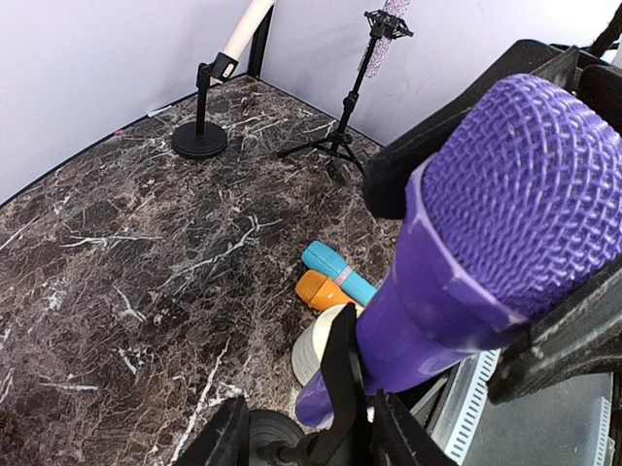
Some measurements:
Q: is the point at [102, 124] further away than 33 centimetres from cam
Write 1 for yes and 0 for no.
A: 1
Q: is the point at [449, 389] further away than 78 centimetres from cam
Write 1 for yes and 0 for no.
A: 0
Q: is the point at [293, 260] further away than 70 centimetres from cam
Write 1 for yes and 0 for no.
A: 0
